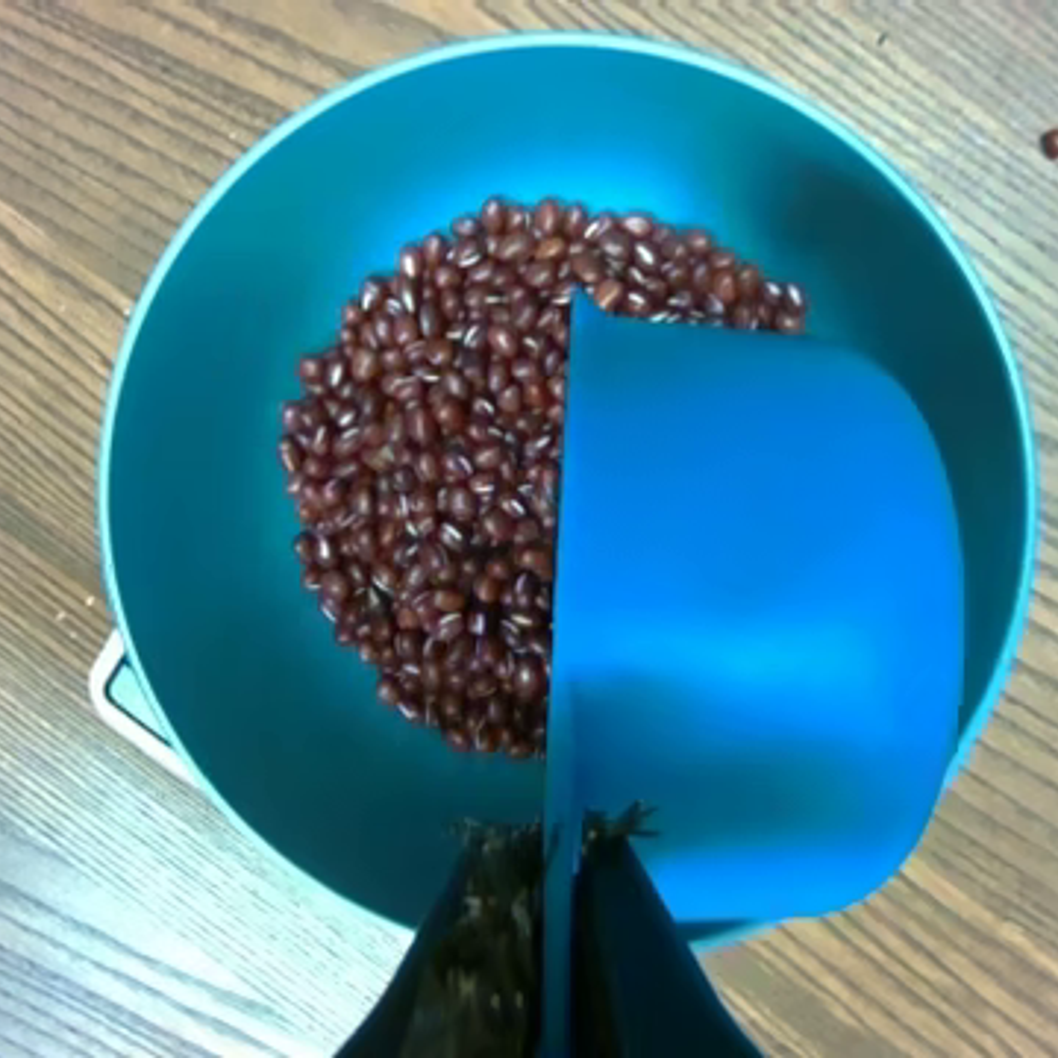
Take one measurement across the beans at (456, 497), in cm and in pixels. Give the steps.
Real size ~ 11.7 cm
Edges: (362, 653), (629, 216)
Size in pixels = sqrt((629 - 362)**2 + (653 - 216)**2) = 512 px
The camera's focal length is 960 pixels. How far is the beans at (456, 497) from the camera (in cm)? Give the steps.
Distance = focal length * real size / size in pixels = 960 * 11.7 / 512 = 21.9 cm
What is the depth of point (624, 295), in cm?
20.7
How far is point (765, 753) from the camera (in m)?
0.106
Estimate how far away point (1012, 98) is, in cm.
24.6
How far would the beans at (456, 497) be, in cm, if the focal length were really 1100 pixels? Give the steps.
Distance = focal length * real size / size in pixels = 1100 * 11.7 / 512 = 25.1 cm
